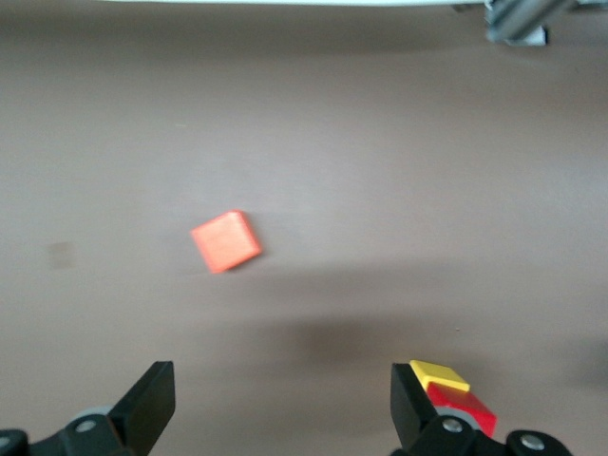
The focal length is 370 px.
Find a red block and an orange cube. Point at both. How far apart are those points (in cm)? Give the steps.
Red block: pixel (444, 396), depth ≈ 35.5 cm
Orange cube: pixel (226, 242), depth ≈ 36.6 cm
Difference in the image plane ≈ 26.0 cm
Depth difference = 36.6 - 35.5 = 1.1 cm
Straight-line distance = sqrt(difference in the image plane^2 + depth difference^2) = sqrt(26.0^2 + 1.1^2) = 26.0 cm
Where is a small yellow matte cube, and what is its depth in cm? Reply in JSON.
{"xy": [429, 372], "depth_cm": 39.6}
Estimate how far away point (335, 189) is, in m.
0.423
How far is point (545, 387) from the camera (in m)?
0.437
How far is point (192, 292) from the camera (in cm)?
41.7
